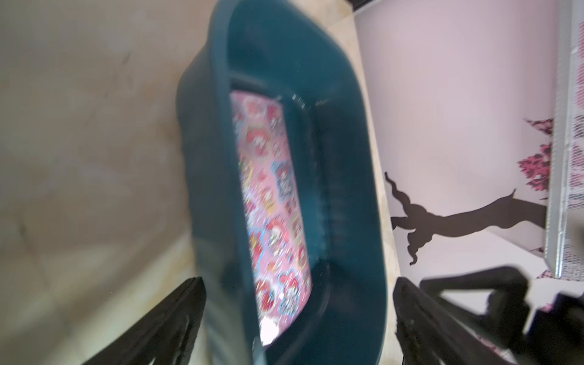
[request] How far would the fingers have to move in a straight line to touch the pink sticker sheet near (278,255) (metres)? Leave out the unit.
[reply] 0.071
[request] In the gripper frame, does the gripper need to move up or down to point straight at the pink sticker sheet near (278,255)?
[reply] down
